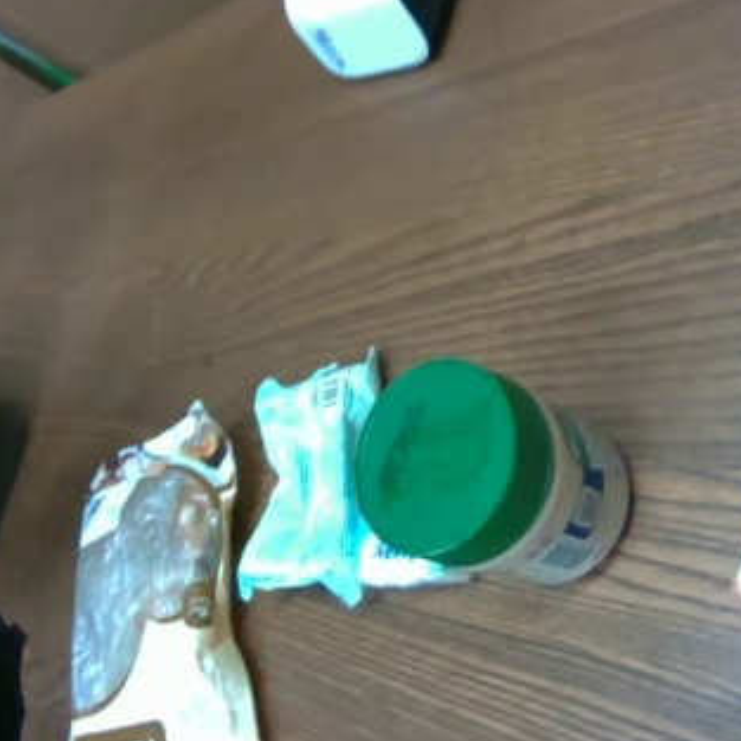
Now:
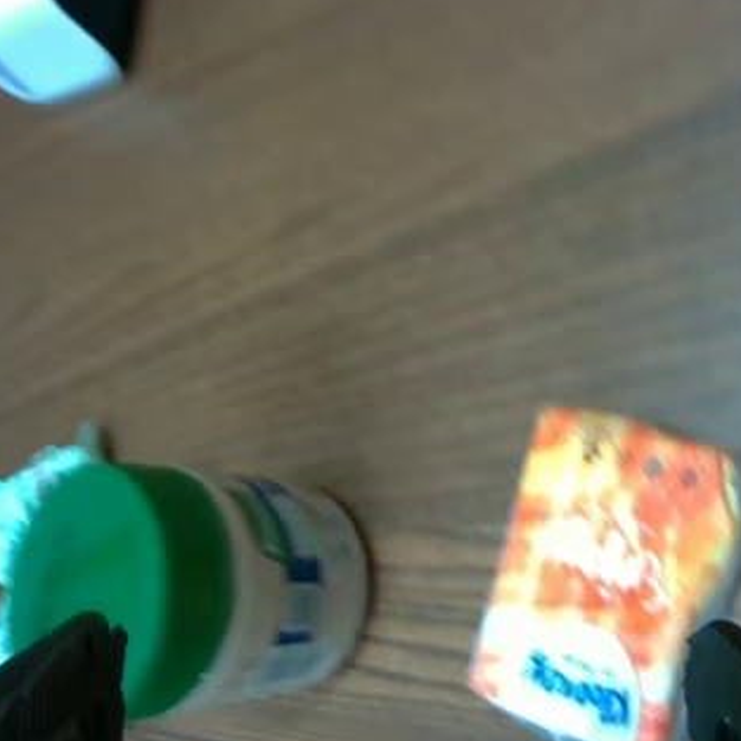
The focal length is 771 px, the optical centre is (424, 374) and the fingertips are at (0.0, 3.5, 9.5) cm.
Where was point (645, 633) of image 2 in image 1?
out of view
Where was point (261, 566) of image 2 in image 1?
[568, 466]
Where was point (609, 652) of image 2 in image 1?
out of view
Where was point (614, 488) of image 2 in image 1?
out of view
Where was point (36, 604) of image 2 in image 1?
[386, 461]
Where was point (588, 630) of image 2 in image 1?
out of view
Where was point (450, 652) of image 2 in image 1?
[698, 572]
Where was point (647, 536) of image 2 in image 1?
out of view
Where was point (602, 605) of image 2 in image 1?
out of view
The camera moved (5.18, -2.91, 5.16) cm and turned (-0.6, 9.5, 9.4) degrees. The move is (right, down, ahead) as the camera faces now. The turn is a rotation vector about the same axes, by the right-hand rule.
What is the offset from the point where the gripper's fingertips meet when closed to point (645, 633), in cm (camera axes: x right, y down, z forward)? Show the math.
Match in image 1: out of view, so can't triangulate
Estimated depth: about 17.2 cm
Right of the camera = (x - centre x) * depth / focal length = (645 - 424) * 17.2 / 771 = 4.9 cm
Down from the camera = (y - centre y) * depth / focal length = (633 - 374) * 17.2 / 771 = 5.8 cm
Offset = (right, down, depth) - fingertips = (4.9, 5.8, 17.2) - (0.0, 3.5, 9.5) = (4.9, 2.3, 7.7) cm
If I closed now, would that point be between the fingertips? no
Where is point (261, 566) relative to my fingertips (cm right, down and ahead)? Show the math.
Match in image 1: (568, 466)
Lens distortion: small
Corrected for the turn = (568, 466) rotated by (0.6, -9.5, -9.4) degrees = (451, 442)
Parallax in x = 451 - 261 = 190 px
Pixels from centre = 451 - 424 = 27 px
Depth = (focal length * move right - pixels from centre * move ahead) / parallax = (771 * 5.18 - 27 * 5.16) / 190 = (3993.78 - 139.32) / 190 = 3854.46 / 190 = 20.3 cm
Right of the camera = (x - centre x) * depth / focal length = (261 - 424) * 20.3 / 771 = -4.3 cm
Down from the camera = (y - centre y) * depth / focal length = (566 - 374) * 20.3 / 771 = 5.1 cm
Offset = (right, down, depth) - fingertips = (-4.3, 5.1, 20.3) - (0.0, 3.5, 9.5) = (-4.3, 1.6, 10.8) cm
If I closed now, would that point be between the fingertips? no
